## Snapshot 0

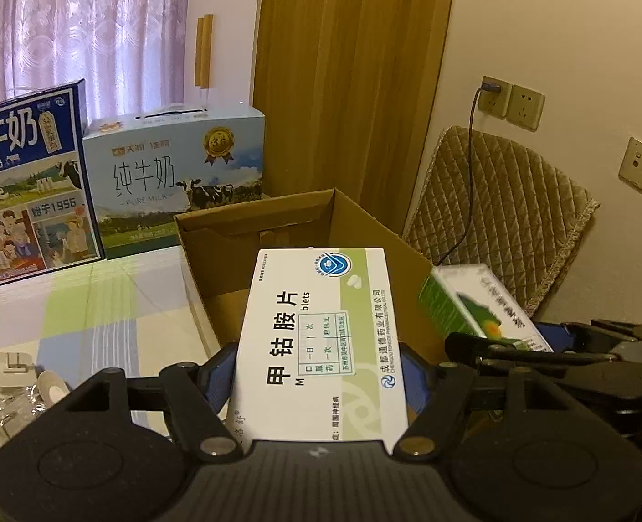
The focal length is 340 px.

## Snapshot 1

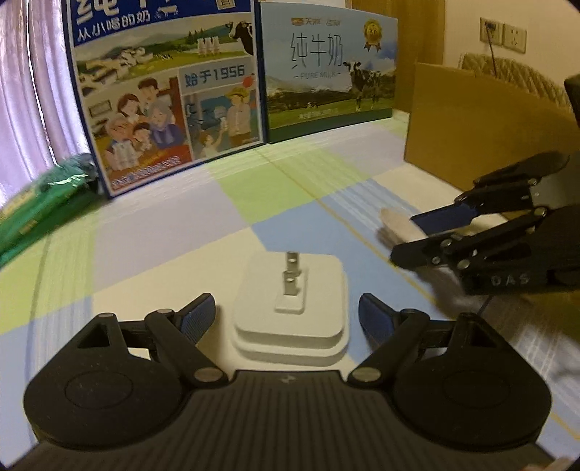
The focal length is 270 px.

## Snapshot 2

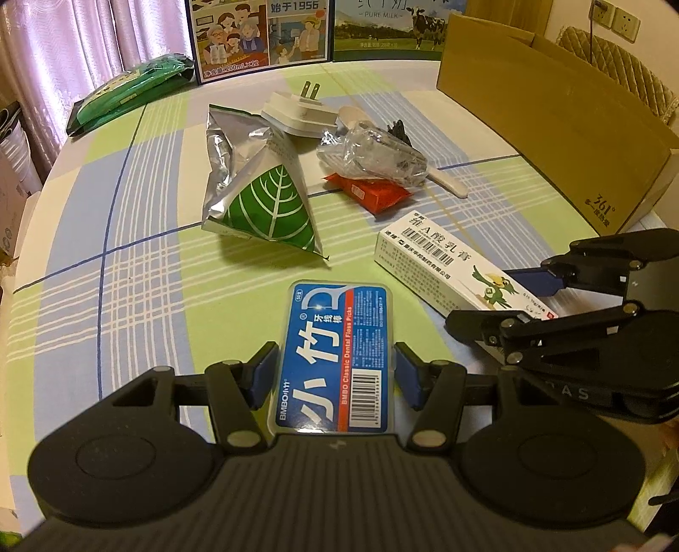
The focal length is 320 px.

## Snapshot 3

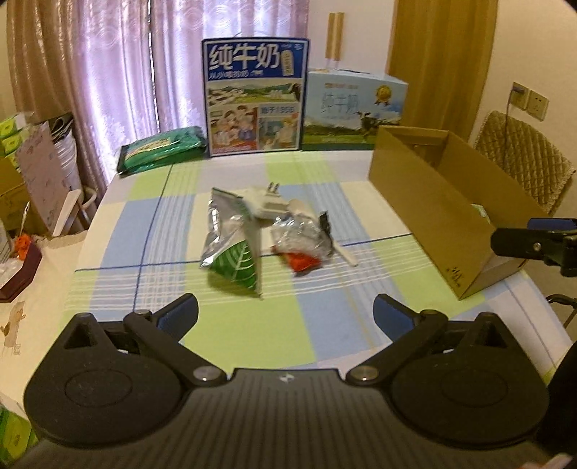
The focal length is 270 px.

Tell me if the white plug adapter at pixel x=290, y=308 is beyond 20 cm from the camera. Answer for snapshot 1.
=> no
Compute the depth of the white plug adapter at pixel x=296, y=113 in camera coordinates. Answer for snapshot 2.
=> Judging by eye, the white plug adapter at pixel x=296, y=113 is 26.1 cm from the camera.
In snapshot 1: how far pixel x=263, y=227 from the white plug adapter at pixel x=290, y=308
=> A string stretched from pixel x=263, y=227 to the white plug adapter at pixel x=290, y=308 would measure 10.7 cm.
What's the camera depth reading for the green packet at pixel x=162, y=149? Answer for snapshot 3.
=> Seen from the camera, the green packet at pixel x=162, y=149 lies at a depth of 54.9 cm.
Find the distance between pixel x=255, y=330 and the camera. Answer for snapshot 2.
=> Looking through the camera, pixel x=255, y=330 is about 18.9 cm away.
